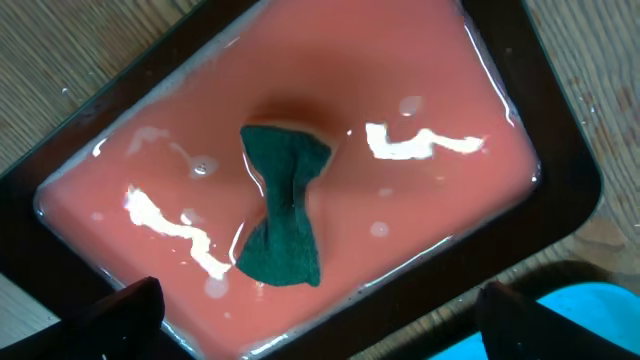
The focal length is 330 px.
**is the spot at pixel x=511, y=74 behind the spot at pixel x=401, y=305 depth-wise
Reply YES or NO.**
NO.

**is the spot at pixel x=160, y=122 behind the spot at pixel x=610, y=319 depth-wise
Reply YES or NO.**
NO.

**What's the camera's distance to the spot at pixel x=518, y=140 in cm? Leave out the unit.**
18

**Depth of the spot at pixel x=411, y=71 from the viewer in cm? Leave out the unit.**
17

